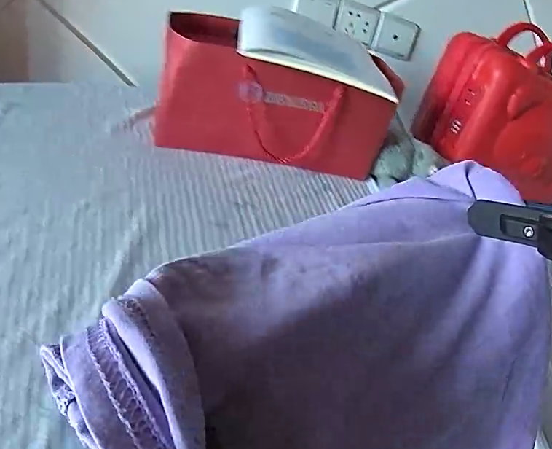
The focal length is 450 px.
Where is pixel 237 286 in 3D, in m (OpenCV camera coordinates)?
(-0.011, 0.018, 0.127)

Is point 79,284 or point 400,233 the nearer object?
point 400,233

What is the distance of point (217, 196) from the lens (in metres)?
0.44

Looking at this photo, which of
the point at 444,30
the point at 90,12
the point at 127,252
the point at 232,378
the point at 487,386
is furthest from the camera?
the point at 444,30

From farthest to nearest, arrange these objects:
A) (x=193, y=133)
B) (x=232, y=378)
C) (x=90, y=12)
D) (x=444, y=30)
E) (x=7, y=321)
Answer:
1. (x=444, y=30)
2. (x=90, y=12)
3. (x=193, y=133)
4. (x=7, y=321)
5. (x=232, y=378)

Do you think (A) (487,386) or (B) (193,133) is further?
(B) (193,133)

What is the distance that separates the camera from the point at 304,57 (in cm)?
42.3

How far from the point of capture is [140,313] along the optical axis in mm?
94

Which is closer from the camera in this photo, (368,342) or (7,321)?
(368,342)

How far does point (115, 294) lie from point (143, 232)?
75 mm

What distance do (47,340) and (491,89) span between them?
580 mm

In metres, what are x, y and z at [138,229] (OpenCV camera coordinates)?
(-0.116, 0.003, 0.369)

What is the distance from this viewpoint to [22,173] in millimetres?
388

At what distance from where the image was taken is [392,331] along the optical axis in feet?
0.49

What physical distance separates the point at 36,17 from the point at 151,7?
0.694ft

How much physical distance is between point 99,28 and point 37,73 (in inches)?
6.15

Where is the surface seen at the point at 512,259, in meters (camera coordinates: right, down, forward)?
(0.114, 0.010, 0.193)

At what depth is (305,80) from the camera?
45.2cm

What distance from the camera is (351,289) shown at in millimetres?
140

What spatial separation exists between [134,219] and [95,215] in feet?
0.11

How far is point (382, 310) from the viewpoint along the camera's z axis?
147 millimetres

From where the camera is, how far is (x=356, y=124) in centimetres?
48.9

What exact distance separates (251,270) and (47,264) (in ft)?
0.81
